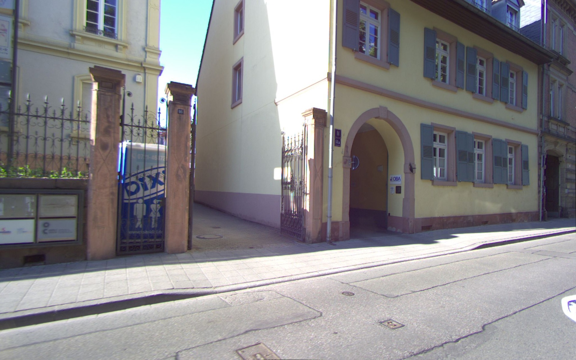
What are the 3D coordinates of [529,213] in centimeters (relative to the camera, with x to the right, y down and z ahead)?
(1180, 150, 1458)

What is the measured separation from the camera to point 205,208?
596 inches

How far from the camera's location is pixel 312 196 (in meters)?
7.95

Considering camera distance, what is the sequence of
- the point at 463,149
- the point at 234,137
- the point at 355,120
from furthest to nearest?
the point at 234,137
the point at 463,149
the point at 355,120

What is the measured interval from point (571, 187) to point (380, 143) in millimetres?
15865

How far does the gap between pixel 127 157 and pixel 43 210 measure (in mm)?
1723

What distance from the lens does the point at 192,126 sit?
21.6 ft

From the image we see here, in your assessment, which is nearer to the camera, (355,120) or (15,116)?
(355,120)

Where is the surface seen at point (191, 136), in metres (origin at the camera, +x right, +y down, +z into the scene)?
(-2.19, -0.97, 6.56)

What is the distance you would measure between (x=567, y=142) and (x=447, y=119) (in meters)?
12.1

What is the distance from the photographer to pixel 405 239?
8.49m

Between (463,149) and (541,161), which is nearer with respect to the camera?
(463,149)

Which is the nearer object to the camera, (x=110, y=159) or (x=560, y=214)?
(x=110, y=159)

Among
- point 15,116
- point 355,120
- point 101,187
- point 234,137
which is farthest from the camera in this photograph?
point 234,137

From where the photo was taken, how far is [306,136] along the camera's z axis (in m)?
8.00

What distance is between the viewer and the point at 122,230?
6.17 metres

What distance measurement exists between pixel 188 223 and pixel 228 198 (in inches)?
322

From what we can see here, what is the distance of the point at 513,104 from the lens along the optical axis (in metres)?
13.8

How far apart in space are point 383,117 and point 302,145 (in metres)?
3.44

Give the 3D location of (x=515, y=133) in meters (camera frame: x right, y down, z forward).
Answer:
(10.74, -2.21, 14.07)

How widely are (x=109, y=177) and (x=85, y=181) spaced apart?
394mm

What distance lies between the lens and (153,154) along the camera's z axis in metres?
6.50

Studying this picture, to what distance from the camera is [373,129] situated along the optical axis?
40.8ft
